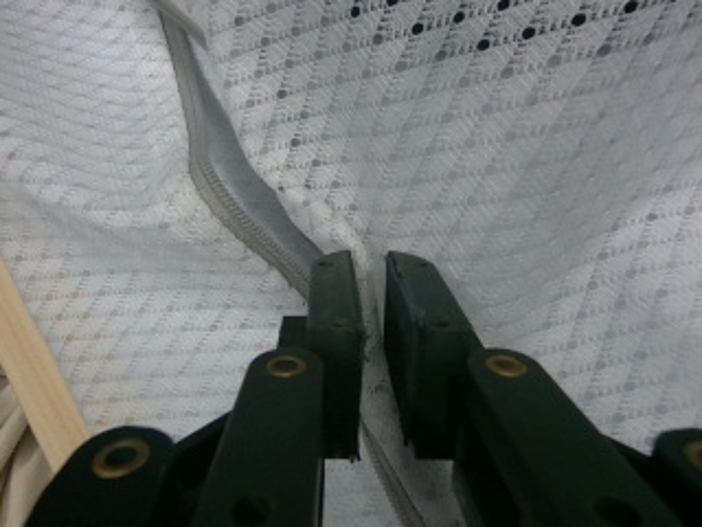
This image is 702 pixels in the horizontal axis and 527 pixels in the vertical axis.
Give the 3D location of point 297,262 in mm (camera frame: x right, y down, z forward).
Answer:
(-14, 0, 118)

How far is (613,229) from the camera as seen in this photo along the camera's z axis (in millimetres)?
142

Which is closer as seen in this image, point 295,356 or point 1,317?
point 295,356

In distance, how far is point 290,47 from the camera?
0.412 feet

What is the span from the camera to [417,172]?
0.438 ft

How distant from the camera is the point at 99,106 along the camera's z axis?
13.0 cm

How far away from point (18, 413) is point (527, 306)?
0.728 ft

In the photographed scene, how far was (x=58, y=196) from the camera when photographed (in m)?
0.114

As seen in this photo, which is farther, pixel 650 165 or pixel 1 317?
pixel 1 317

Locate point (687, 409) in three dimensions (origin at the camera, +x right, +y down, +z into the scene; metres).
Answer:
(0.086, 0.037, 0.125)

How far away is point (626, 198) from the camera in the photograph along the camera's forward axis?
0.457 ft

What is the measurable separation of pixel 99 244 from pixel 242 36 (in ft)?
0.211

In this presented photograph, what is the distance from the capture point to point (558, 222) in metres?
0.143

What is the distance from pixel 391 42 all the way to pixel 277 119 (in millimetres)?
36

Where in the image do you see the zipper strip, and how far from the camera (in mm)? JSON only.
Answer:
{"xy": [238, 192], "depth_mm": 125}

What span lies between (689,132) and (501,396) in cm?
9.5

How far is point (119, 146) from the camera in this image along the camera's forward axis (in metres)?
0.128

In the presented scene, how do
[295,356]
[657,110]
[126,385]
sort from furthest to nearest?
[657,110], [126,385], [295,356]
